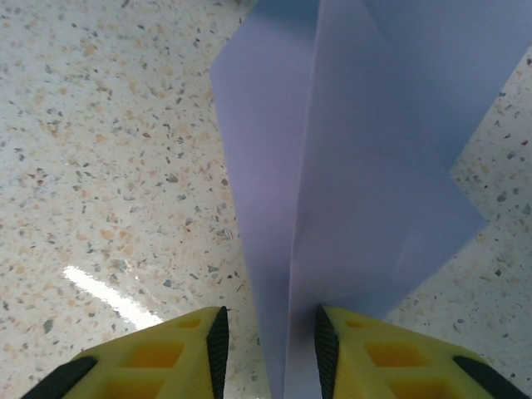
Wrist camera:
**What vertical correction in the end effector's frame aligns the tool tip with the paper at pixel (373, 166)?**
3.1 centimeters up

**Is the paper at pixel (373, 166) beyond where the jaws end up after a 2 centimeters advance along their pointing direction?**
yes

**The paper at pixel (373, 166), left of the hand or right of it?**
right

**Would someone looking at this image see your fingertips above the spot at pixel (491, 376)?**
yes

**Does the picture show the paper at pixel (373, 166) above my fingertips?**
yes

